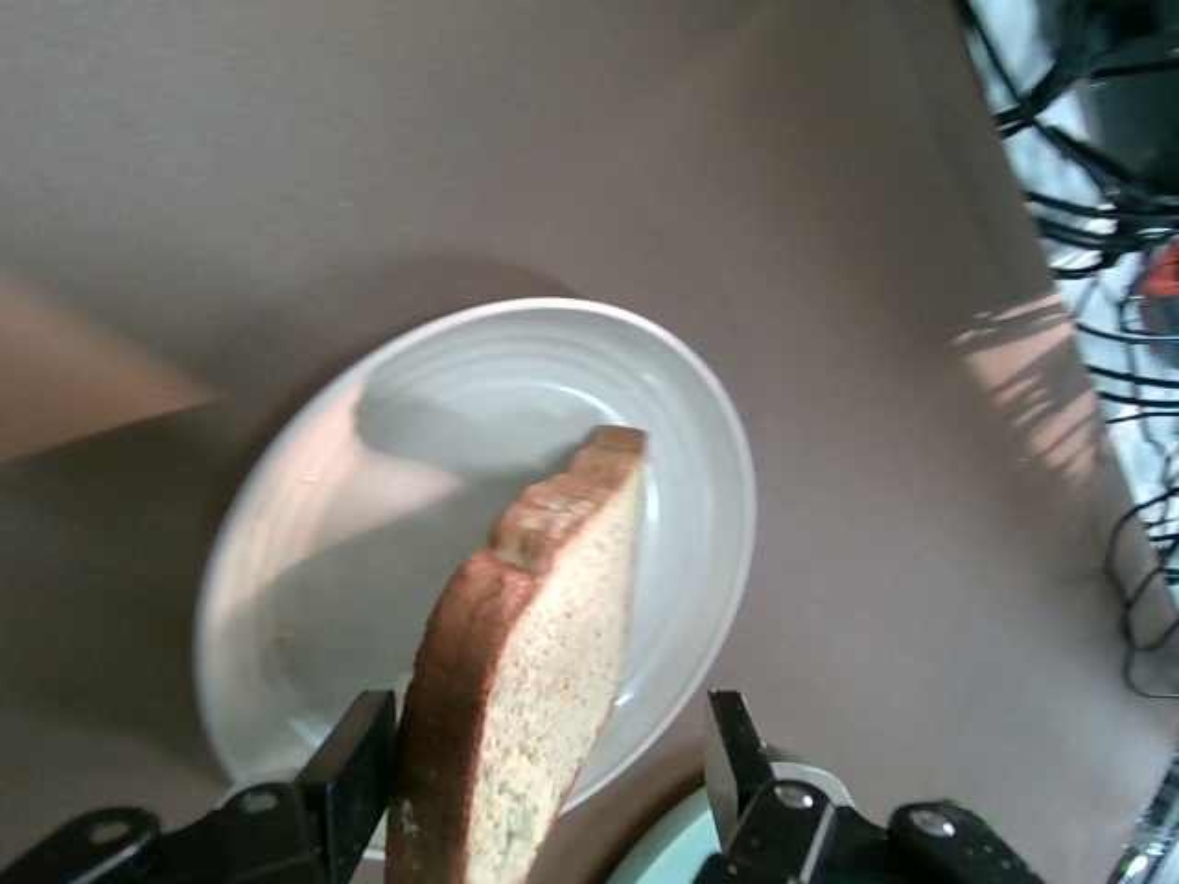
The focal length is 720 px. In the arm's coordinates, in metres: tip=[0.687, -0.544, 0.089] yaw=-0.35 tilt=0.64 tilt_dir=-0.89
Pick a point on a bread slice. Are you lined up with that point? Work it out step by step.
Bread slice: pixel (522, 654)
Spot straight below the gripper: (543, 710)
Error right in the image ≈ -0.006 m
Error up in the image ≈ 0.022 m
Image right, in the arm's axes = (cos(yaw), sin(yaw)) = (cos(-0.35), sin(-0.35)) = (0.939, -0.343)
Image up, in the arm's axes = (-sin(yaw), cos(yaw)) = (0.343, 0.939)
Move = error right · image right + error up · image up = -0.006 · (0.939, -0.343) + 0.022 · (0.343, 0.939) = (0.002, 0.023) m
Target = tip + move = (0.687, -0.544) + (0.002, 0.023) = (0.689, -0.521) m
Distance to move = √(0.002² + 0.023²) = 0.023 m
Lined up (within 0.02 m)? 0.023 ≥ 0.02, so no
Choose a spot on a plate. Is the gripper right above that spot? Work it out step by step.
Plate: pixel (387, 479)
Spot straight below the gripper: (543, 710)
Error right in the image ≈ -0.005 m
Error up in the image ≈ 0.027 m
Image right, in the arm's axes = (cos(yaw), sin(yaw)) = (cos(-0.35), sin(-0.35)) = (0.939, -0.343)
Image up, in the arm's axes = (-sin(yaw), cos(yaw)) = (0.343, 0.939)
Move = error right · image right + error up · image up = -0.005 · (0.939, -0.343) + 0.027 · (0.343, 0.939) = (0.005, 0.027) m
Target = tip + move = (0.687, -0.544) + (0.005, 0.027) = (0.692, -0.517) m
Distance to move = √(0.005² + 0.027²) = 0.027 m
Lined up (within 0.02 m)? 0.027 ≥ 0.02, so no
